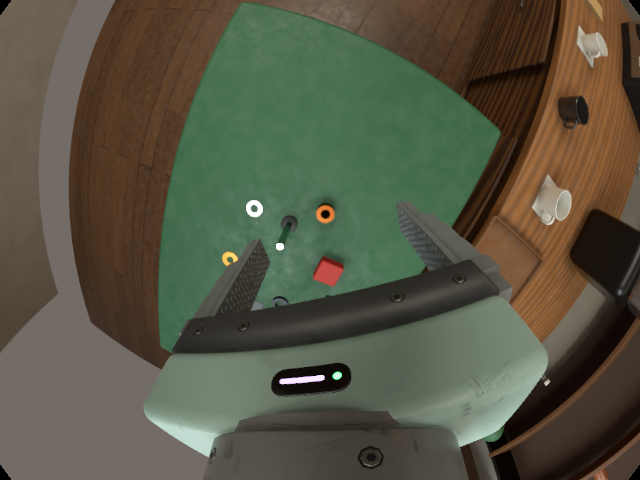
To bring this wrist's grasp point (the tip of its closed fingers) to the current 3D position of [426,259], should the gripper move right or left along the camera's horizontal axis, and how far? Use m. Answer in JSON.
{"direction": "right", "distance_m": 0.053}

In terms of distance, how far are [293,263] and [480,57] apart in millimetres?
1561

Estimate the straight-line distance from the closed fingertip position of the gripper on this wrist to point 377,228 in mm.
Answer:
447

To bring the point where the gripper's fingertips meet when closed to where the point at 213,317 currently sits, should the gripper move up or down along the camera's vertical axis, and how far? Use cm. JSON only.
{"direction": "down", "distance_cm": 3.4}

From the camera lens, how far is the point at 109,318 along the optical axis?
6.945ft

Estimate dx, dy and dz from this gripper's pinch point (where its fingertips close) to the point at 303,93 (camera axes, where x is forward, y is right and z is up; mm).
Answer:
(289, -47, 336)

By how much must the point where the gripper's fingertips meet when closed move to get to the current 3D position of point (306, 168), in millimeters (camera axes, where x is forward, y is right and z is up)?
(364, -41, 168)

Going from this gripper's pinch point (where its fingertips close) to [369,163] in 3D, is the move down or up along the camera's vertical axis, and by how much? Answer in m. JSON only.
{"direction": "up", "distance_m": 0.180}

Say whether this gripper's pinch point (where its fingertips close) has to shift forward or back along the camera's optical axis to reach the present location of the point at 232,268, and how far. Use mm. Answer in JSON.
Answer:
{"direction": "back", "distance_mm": 39}

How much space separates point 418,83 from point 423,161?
0.658ft

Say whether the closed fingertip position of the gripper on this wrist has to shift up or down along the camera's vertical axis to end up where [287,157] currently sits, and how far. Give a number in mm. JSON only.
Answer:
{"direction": "up", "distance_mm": 194}

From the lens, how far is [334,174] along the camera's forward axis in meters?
0.554

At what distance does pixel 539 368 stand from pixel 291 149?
0.570 metres

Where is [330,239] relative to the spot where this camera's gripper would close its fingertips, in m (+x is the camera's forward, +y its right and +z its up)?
(0.440, 0.020, -0.003)

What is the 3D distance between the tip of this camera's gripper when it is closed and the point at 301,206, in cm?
41.6

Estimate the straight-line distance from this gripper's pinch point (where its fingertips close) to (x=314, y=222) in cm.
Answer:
42.4

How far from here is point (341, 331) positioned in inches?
2.37

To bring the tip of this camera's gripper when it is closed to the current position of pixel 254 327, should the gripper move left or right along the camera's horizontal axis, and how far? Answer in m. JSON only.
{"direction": "left", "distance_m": 0.030}

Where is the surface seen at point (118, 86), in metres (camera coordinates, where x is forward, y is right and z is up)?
(1.069, -1.572, 1.198)

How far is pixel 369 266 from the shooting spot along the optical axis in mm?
656
